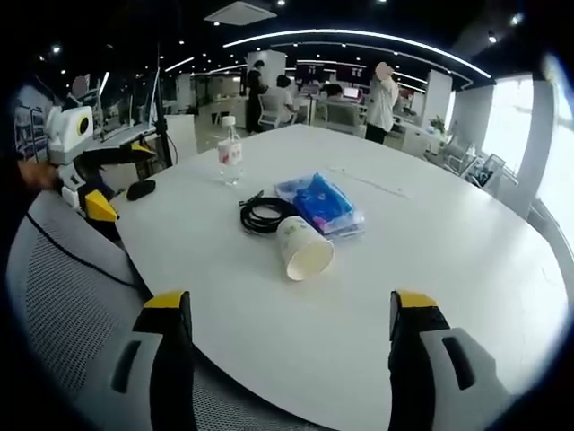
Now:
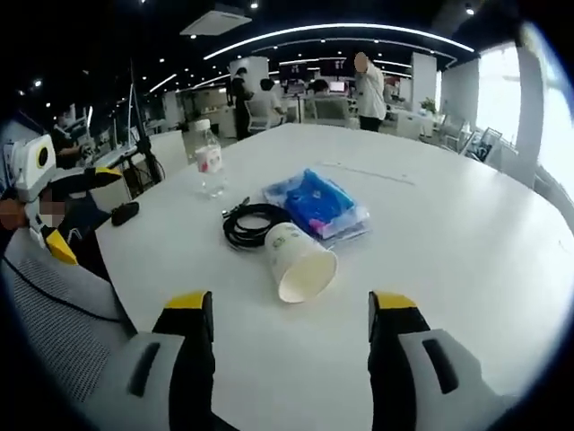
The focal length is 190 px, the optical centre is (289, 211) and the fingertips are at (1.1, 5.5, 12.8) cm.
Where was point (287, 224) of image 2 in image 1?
[297, 218]
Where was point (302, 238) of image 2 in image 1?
[309, 230]
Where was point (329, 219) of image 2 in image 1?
[330, 218]
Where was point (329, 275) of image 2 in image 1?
[326, 262]
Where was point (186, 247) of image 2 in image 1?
[203, 227]
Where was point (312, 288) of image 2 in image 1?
[312, 270]
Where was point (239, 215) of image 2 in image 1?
[253, 205]
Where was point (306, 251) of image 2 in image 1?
[311, 239]
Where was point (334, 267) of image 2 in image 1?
[331, 255]
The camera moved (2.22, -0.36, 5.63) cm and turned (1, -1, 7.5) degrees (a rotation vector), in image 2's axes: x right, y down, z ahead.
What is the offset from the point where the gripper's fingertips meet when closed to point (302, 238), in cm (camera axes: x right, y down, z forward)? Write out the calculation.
In image 1: (309, 230)
Lens distortion: small
With the camera's turn undone = (309, 230) rotated by (-1, 1, -7.5) degrees = (315, 230)
Parallax in x = 315 - 302 = 13 px
Pixels from centre = 315 - 289 = 26 px
Depth = (focal length * move right - pixels from centre * move ahead) / parallax = (190 * 2.22 - 26 * 5.63) / 13 = (421.8 - 146.38) / 13 = 275.42 / 13 = 21.2 cm
Right of the camera = (x - centre x) * depth / focal length = (302 - 289) * 21.2 / 190 = 1.5 cm
Down from the camera = (y - centre y) * depth / focal length = (238 - 211) * 21.2 / 190 = 3.0 cm
Offset = (right, down, depth) - fingertips = (1.5, 3.0, 21.2) - (1.1, 5.5, 12.8) = (0.4, -2.5, 8.4) cm
Between the fingers? no
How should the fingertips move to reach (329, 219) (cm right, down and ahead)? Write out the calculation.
In image 1: (330, 218)
Lens distortion: small
With the camera's turn undone = (330, 218) rotated by (-1, 1, -7.5) degrees = (334, 216)
Parallax in x = 334 - 329 = 5 px, too small to triangulate
Estimated depth ~ 27.7 cm
Right of the camera = (x - centre x) * depth / focal length = (329 - 289) * 27.7 / 190 = 5.8 cm
Down from the camera = (y - centre y) * depth / focal length = (219 - 211) * 27.7 / 190 = 1.2 cm
Offset = (right, down, depth) - fingertips = (5.8, 1.2, 27.7) - (1.1, 5.5, 12.8) = (4.7, -4.3, 14.9) cm
Between the fingers? no
